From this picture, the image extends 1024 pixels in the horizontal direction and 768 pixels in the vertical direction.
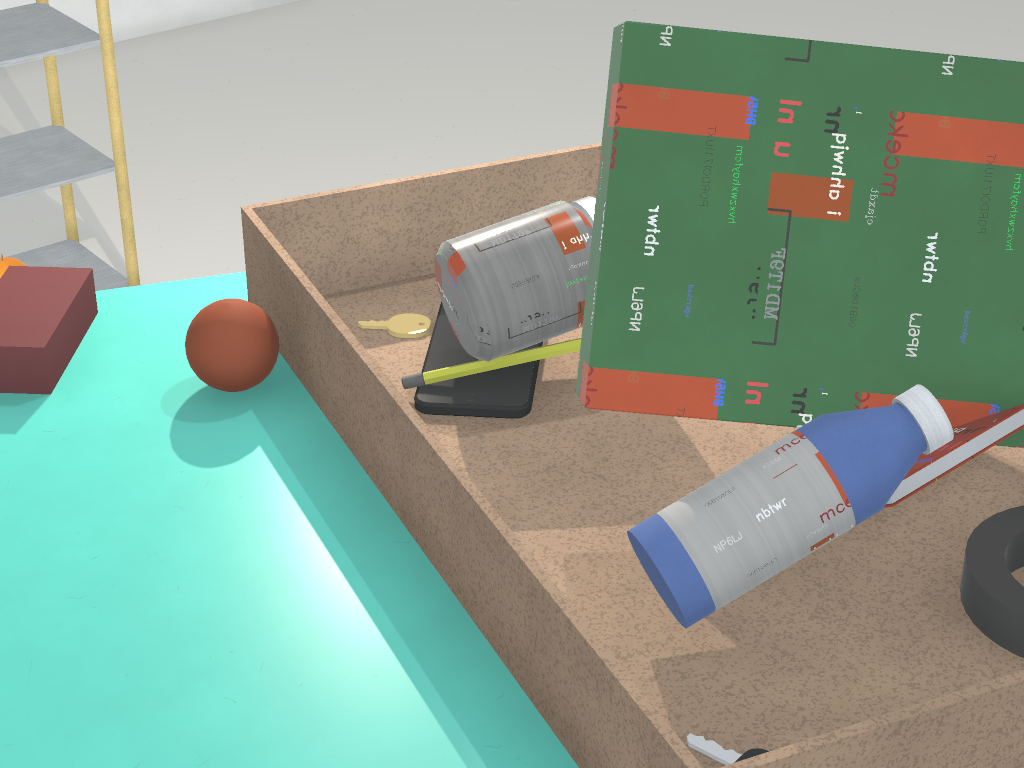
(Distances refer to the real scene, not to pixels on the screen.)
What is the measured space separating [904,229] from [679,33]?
0.492 feet

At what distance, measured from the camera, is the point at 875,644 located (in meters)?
0.919

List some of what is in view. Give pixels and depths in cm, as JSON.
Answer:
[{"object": "block", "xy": [42, 324], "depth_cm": 115.1}, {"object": "pencil", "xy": [491, 364], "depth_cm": 112.0}]

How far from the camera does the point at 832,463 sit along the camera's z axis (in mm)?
828

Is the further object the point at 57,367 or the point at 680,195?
the point at 57,367

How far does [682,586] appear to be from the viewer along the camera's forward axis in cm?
82.0

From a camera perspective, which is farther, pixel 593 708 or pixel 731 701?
pixel 731 701

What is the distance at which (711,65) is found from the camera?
0.920m

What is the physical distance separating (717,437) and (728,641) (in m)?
0.194

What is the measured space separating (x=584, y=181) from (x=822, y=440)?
0.498 meters

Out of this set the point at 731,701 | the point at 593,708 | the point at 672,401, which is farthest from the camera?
the point at 672,401

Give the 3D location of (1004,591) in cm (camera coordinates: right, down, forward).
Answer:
(24.2, 10.2, 91.7)

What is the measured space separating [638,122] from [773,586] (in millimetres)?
248

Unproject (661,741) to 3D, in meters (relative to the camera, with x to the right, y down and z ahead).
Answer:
(0.060, 0.144, 0.753)

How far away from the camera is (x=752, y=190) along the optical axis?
0.930 m

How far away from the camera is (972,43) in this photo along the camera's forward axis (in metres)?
3.765

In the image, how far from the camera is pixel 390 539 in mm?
1004

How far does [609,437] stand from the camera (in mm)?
1090
